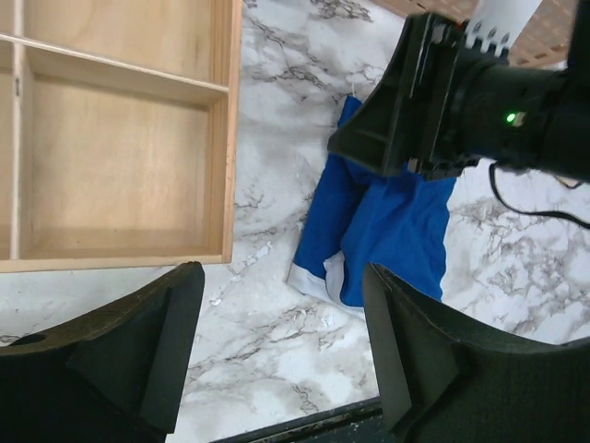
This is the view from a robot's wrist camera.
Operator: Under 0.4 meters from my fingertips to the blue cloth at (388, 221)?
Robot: Yes
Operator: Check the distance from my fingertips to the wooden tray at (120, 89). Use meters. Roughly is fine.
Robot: 0.18
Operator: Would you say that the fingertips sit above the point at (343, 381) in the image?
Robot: Yes
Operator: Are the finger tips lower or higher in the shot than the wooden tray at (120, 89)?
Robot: Lower
